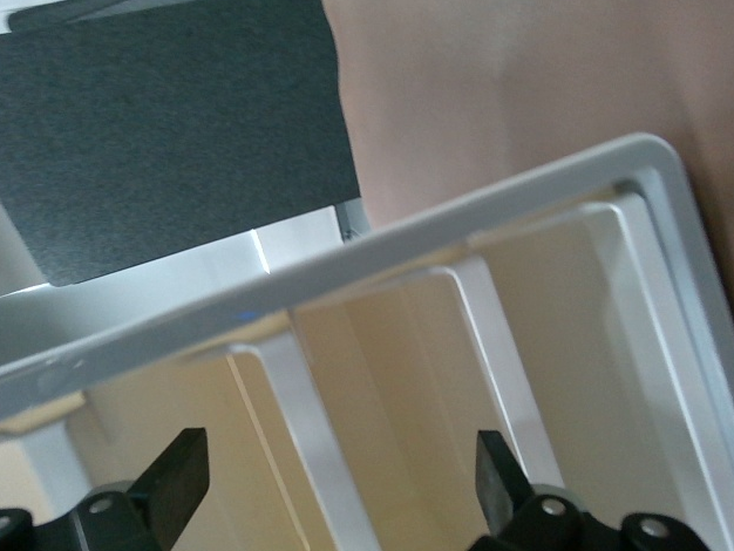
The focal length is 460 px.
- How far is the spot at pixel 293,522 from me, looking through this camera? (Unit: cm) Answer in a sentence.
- The estimated depth of the spot at pixel 293,522 from the camera is 20.2 cm.
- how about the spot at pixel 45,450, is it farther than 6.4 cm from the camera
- Yes.
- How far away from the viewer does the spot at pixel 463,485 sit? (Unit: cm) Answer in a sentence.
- The distance from the camera to the spot at pixel 463,485 is 22.9 cm.
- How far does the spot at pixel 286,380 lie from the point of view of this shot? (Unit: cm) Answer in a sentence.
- The depth at the spot at pixel 286,380 is 13.5 cm.
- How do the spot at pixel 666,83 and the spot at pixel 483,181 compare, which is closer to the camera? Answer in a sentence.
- Between the spot at pixel 483,181 and the spot at pixel 666,83, the nearer to the camera turns out to be the spot at pixel 666,83.
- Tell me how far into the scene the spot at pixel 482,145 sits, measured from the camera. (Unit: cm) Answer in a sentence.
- The distance between the lens and the spot at pixel 482,145 is 29.6 cm.
